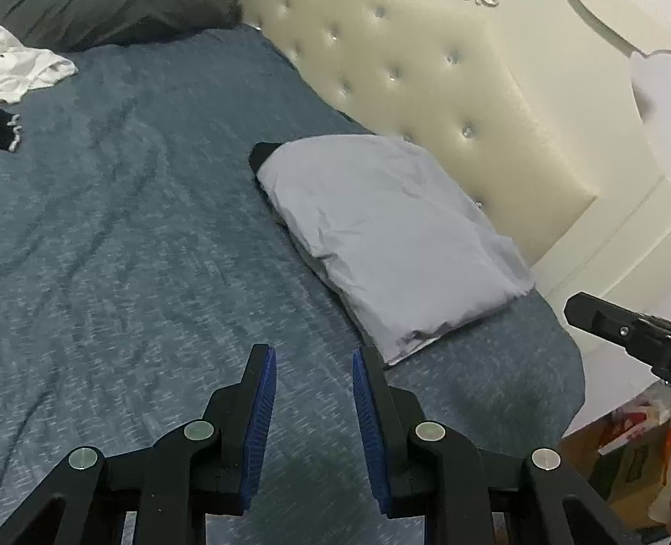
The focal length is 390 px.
Q1. Let me know the depth of point (132, 366). Use centimeters. Return JSON.
A1. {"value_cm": 36.6}

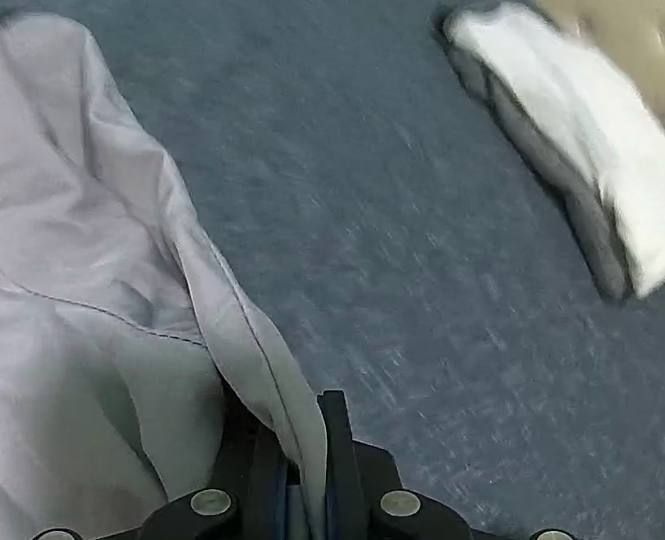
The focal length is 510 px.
Q2. Let me know the depth of point (314, 307). Use centimeters. Return JSON.
A2. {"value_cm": 32.2}

